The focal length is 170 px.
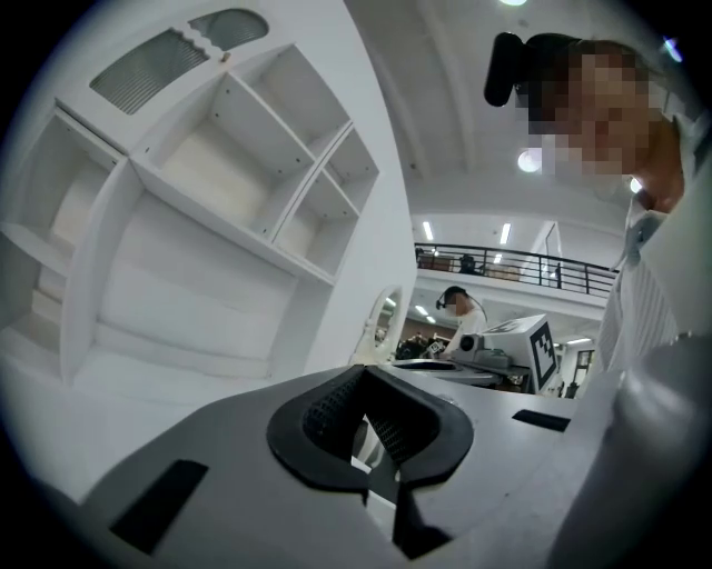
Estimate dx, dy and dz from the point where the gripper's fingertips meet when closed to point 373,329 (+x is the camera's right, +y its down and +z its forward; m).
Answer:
(0.112, 0.326, 1.254)

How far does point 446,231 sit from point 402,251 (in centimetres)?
365.4

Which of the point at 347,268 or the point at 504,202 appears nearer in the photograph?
the point at 347,268

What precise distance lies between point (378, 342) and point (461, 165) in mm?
4839

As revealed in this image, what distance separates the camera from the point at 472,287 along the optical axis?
3248 mm

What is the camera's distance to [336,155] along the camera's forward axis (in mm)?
730

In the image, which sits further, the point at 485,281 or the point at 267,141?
the point at 485,281

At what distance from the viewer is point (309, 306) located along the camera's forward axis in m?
0.667

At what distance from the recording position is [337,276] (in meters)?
0.642

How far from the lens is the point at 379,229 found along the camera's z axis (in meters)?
1.267

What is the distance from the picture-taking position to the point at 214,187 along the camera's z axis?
1.381ft

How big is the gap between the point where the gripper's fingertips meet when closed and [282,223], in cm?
44.8

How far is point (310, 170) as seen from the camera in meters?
0.466

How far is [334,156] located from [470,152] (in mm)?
4499

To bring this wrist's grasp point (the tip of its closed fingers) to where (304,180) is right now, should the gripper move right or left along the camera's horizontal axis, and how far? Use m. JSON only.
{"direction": "left", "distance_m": 0.175}

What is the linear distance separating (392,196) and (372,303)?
95.8cm

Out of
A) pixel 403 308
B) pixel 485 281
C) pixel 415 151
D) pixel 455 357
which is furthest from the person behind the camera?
pixel 415 151

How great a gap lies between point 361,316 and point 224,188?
1083mm

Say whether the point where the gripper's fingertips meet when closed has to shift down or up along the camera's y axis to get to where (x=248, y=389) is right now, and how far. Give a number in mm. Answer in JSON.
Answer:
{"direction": "down", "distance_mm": 358}

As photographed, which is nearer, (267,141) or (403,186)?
(267,141)

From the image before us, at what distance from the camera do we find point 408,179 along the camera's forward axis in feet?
15.050

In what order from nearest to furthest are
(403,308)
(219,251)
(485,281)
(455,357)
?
(455,357) → (219,251) → (403,308) → (485,281)

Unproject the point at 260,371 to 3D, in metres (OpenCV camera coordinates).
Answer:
(-0.441, 0.398, 0.649)

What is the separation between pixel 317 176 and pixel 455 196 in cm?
474.8

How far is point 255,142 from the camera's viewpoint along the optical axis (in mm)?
424

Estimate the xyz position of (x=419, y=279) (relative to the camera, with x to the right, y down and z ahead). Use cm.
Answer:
(150.5, -10.7, 401.1)

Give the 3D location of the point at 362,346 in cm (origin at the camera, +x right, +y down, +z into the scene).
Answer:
(2.7, 49.8, 129.5)
